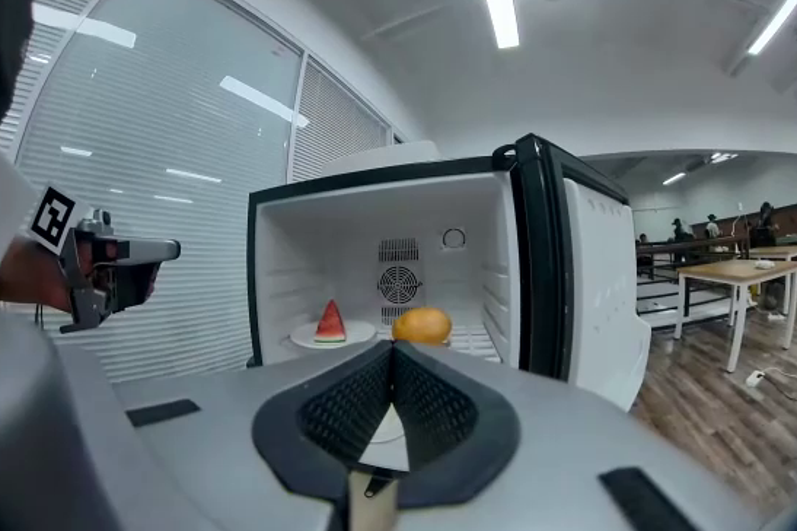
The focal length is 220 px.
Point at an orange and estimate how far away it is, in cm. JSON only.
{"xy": [423, 327], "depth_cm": 29.4}
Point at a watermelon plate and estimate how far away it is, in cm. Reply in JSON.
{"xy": [357, 334], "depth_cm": 39.0}
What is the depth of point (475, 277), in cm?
43.3
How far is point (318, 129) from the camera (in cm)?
124.1
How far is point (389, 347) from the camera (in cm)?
9.7
